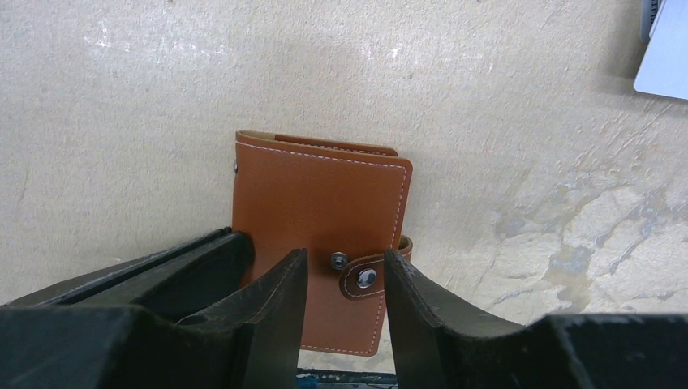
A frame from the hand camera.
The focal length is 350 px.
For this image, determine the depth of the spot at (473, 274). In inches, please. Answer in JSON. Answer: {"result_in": 7.7}
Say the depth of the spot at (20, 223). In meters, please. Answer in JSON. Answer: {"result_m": 0.169}
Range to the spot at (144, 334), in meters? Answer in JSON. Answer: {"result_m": 0.036}
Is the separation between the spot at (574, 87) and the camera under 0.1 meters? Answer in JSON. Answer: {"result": false}
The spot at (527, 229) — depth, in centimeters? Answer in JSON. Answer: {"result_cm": 18.8}
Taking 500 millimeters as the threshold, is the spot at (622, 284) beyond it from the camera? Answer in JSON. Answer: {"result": false}
